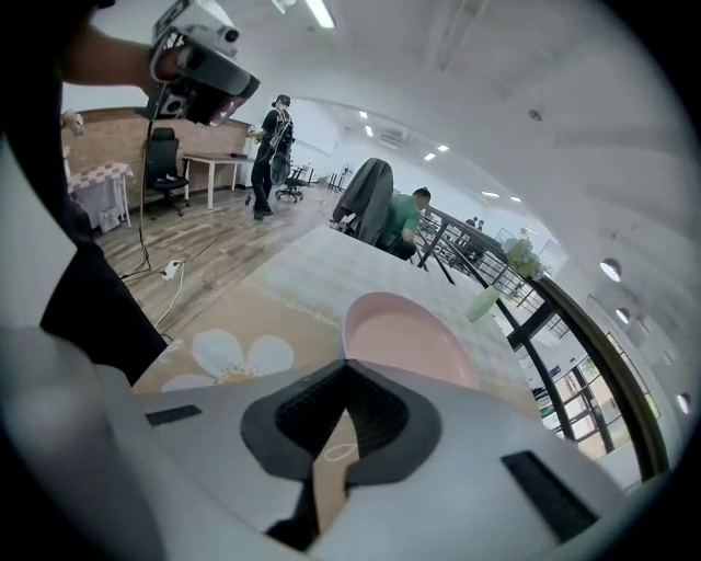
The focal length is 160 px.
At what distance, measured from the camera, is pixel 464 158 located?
230.5 cm

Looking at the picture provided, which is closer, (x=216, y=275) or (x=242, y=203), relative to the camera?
(x=216, y=275)

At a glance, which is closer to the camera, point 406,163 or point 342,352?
point 342,352

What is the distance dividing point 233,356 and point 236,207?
3.085 m

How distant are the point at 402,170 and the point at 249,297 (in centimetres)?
567.0

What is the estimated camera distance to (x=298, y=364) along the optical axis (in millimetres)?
207

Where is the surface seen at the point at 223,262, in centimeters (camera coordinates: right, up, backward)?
(-116.4, 15.6, -133.2)

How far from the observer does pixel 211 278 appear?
3.738 ft

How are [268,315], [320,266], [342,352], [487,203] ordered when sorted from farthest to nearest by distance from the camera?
1. [487,203]
2. [320,266]
3. [268,315]
4. [342,352]

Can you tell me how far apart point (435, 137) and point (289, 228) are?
3.092 meters

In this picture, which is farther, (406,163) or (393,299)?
(406,163)

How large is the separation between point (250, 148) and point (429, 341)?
440.2cm

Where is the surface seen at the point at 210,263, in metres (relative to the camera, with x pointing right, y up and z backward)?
(-1.258, 0.142, -1.255)

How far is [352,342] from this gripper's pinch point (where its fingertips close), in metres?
0.154

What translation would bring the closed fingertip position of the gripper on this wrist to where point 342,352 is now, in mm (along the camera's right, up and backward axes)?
(-1, -46, -106)

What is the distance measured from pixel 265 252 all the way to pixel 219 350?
1717mm

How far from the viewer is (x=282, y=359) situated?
203mm

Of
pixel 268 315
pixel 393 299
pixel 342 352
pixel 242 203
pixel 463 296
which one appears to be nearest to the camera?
pixel 342 352

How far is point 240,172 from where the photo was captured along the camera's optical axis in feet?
9.708

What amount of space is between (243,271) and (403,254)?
161.5cm

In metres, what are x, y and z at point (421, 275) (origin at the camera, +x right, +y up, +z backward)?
(0.279, 0.013, -0.605)

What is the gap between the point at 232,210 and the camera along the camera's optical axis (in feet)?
7.308

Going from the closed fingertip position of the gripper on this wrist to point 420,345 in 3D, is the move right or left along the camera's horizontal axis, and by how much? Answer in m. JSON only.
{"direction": "right", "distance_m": 0.137}

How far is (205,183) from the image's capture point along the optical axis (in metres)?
2.290

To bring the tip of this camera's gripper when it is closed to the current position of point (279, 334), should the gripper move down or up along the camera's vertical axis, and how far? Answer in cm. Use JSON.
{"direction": "down", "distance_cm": 3.1}

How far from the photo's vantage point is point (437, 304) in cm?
47.4

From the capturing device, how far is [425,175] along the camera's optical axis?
4248 millimetres
